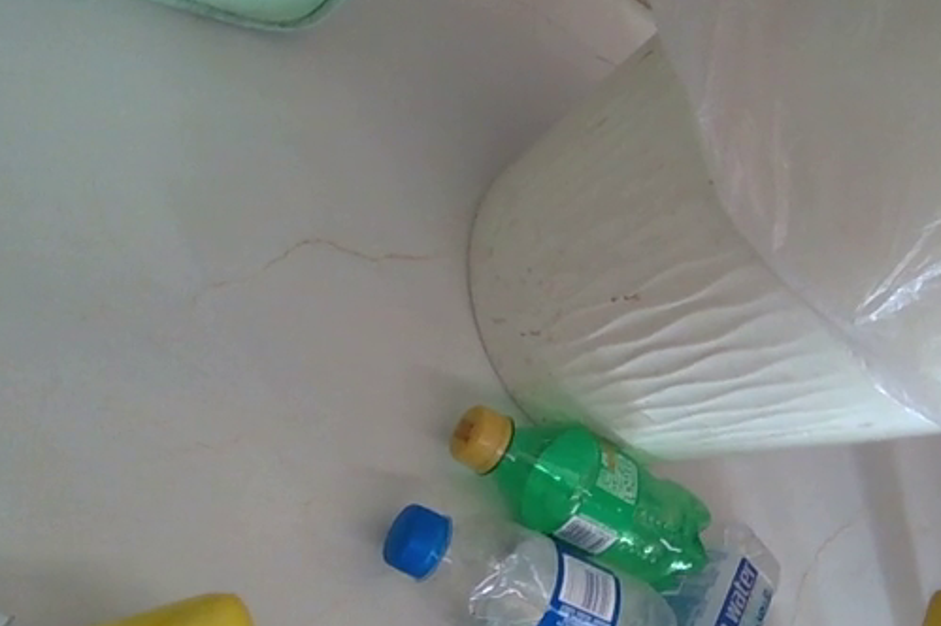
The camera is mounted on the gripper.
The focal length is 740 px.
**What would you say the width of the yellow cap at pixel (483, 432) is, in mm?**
27 mm

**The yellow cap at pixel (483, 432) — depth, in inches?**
14.1 in

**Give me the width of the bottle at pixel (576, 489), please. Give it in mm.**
55 mm

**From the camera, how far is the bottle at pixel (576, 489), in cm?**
37.0 cm

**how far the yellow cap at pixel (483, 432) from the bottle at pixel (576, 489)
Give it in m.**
0.055 m

